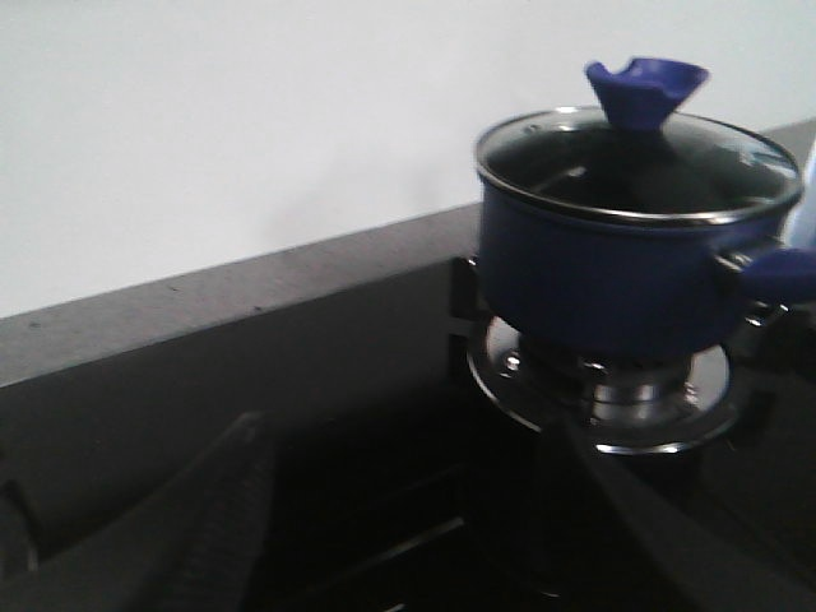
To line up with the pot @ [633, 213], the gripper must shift right.
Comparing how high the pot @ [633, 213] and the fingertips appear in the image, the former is higher.
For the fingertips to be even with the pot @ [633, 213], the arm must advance 17 centimetres.
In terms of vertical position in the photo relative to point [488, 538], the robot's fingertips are further up.
